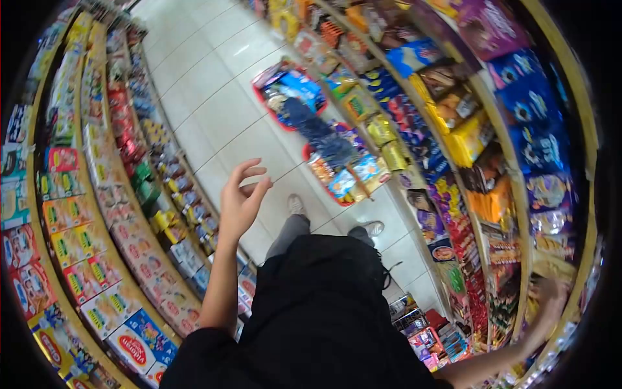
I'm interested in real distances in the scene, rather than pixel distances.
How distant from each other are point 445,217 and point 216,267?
0.86 meters

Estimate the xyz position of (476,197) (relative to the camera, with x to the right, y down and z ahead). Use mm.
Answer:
(529, 7, 447)

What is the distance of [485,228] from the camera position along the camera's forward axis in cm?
47.8

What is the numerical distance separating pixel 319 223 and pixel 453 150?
0.92 m

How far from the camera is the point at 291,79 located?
880mm

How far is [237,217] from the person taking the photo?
289 millimetres

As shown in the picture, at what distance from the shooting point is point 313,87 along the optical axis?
2.938ft

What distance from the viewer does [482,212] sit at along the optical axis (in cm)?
42.8

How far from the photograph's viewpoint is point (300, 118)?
35.71 inches

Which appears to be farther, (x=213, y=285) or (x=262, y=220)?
(x=262, y=220)

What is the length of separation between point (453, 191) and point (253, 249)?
1167 mm

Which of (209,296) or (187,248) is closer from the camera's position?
(209,296)

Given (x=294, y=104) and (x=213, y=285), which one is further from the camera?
(x=294, y=104)

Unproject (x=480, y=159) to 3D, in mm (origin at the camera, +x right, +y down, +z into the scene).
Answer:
(489, -98, 387)

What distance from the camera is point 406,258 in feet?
3.75

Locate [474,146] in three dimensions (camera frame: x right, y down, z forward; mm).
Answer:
(459, -131, 381)

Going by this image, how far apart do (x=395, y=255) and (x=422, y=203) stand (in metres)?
0.40

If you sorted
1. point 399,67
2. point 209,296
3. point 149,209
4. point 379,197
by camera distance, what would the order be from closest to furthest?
1. point 209,296
2. point 399,67
3. point 149,209
4. point 379,197

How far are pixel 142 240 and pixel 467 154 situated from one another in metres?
1.15

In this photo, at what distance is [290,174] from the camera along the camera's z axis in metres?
1.22

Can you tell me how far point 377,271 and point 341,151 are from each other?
51.4 cm

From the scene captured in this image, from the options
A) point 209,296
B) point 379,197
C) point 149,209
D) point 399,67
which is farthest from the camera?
point 379,197

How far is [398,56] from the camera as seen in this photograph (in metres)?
0.42
